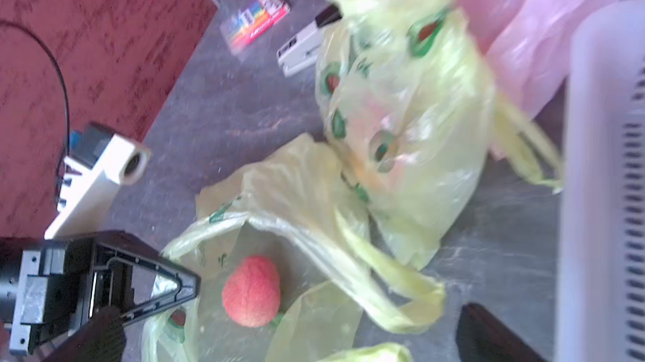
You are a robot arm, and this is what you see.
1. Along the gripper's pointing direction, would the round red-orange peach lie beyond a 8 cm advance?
Yes.
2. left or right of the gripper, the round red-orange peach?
Left.
